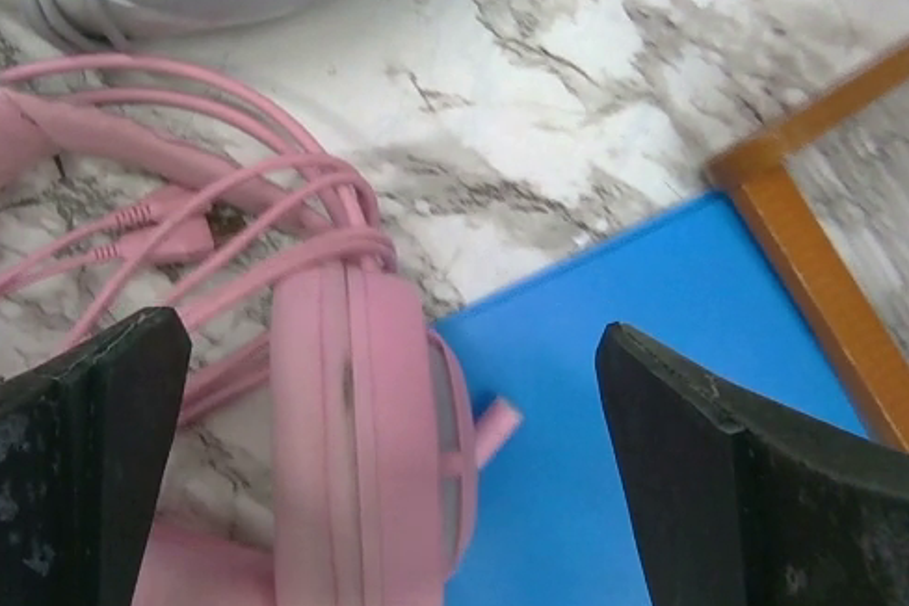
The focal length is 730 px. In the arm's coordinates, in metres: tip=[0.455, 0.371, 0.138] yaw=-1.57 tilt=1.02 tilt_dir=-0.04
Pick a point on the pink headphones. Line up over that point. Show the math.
Pink headphones: pixel (380, 447)
Where the gripper would land: (383, 346)
Gap right in the picture ≈ -0.001 m
Gap up in the picture ≈ -0.024 m
Picture right, in the arm's axes = (cos(yaw), sin(yaw)) = (cos(-1.57), sin(-1.57)) = (0.001, -1.000)
Picture up, in the arm's axes = (-sin(yaw), cos(yaw)) = (1.000, 0.001)
Move = gap right × picture right + gap up × picture up = -0.001 × (0.001, -1.000) + (-0.024) × (1.000, 0.001) = (-0.024, 0.001) m
New position = tip + move = (0.455, 0.371) + (-0.024, 0.001) = (0.431, 0.372) m
Length of the move = √((-0.024)² + 0.001²) = 0.024 m
Lined up before the move (within 0.02 m)? 0.024 ≥ 0.02, so no
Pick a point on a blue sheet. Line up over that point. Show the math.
Blue sheet: pixel (549, 605)
Where the gripper would land: (383, 346)
Gap right in the picture ≈ 0.057 m
Gap up in the picture ≈ -0.089 m
Picture right, in the arm's axes = (cos(yaw), sin(yaw)) = (cos(-1.57), sin(-1.57)) = (0.001, -1.000)
Picture up, in the arm's axes = (-sin(yaw), cos(yaw)) = (1.000, 0.001)
Move = gap right × picture right + gap up × picture up = 0.057 × (0.001, -1.000) + (-0.089) × (1.000, 0.001) = (-0.089, -0.057) m
New position = tip + move = (0.455, 0.371) + (-0.089, -0.057) = (0.366, 0.314) m
Length of the move = √((-0.089)² + (-0.057)²) = 0.106 m
Lined up before the move (within 0.02 m)? 0.106 ≥ 0.02, so no
